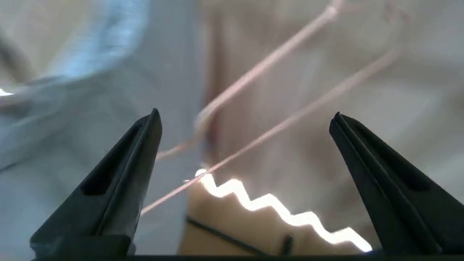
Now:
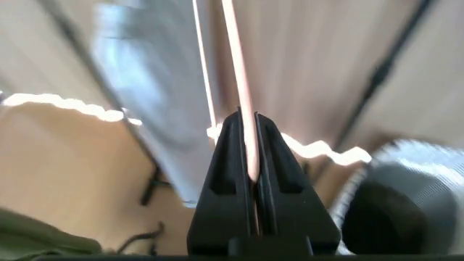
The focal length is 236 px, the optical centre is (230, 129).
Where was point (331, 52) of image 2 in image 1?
hidden
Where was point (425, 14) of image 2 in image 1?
out of view
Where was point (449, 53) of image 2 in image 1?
out of view
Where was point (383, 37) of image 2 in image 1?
[428, 146]
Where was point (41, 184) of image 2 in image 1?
out of view
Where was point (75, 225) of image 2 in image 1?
out of view
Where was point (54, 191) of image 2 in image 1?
out of view
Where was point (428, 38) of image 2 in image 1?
out of view
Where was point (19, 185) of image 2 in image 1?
out of view
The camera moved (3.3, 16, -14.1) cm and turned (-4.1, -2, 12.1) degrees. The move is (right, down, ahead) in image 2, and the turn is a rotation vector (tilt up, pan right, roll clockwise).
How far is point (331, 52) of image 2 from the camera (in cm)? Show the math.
Match in image 1: hidden, so can't triangulate
Depth ~ 70.0 cm
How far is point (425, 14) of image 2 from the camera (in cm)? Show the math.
Match in image 1: out of view, so can't triangulate
Depth ~ 57.8 cm
